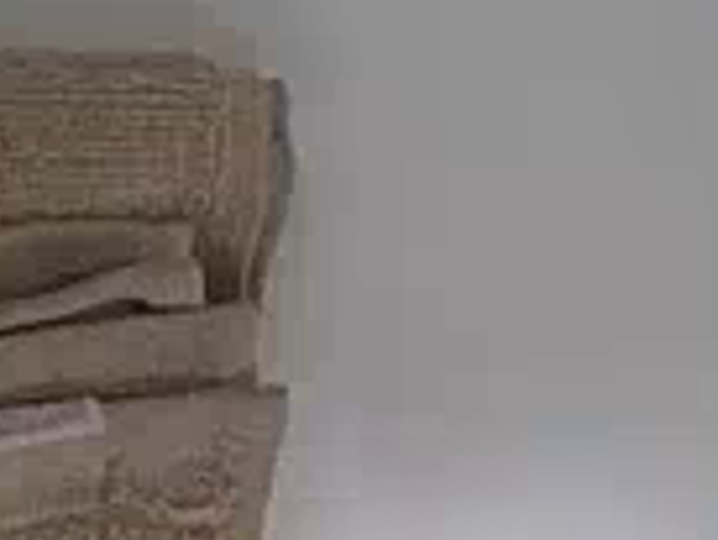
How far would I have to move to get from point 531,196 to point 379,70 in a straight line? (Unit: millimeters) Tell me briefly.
Measured point to point, point 531,196 and point 379,70 are 54 millimeters apart.

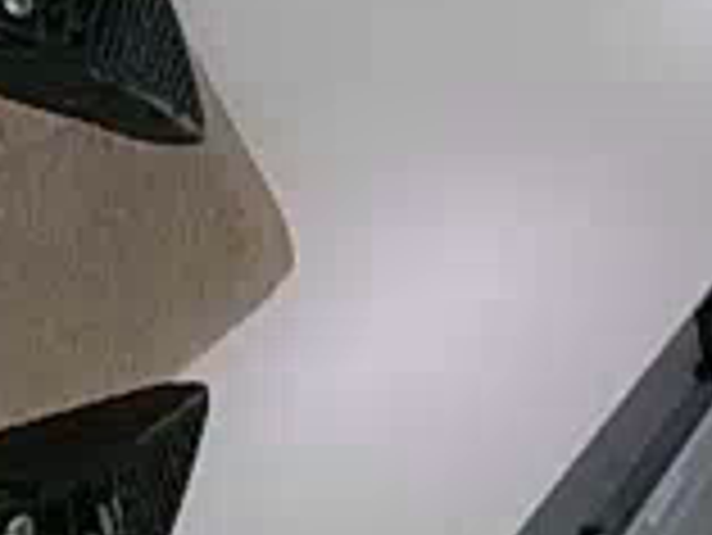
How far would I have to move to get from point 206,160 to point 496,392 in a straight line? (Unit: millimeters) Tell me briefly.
Measured point to point, point 206,160 and point 496,392 are 210 millimeters apart.

